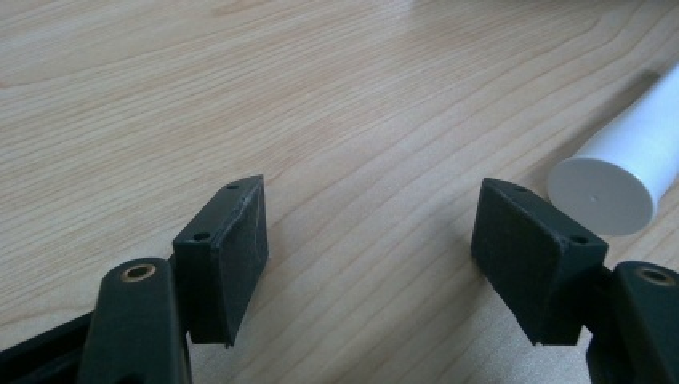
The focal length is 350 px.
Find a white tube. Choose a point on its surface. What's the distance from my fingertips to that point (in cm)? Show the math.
Where the fingertips would meet: pixel (369, 215), depth ≈ 11.4 cm
White tube: pixel (633, 151), depth ≈ 9.4 cm
Forward = object depth - fingertip depth = 9.4 - 11.4 = -2.0 cm
Right of the fingertips ≈ 7.0 cm
Down from the fingertips ≈ -1.9 cm
Distance = √(forward² + right² + down²) = √((-2.0)² + 7.0² + (-1.9)²) = 7.5 cm
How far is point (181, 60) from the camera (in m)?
0.14
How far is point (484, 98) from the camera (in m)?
0.13
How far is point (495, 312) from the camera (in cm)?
9.7
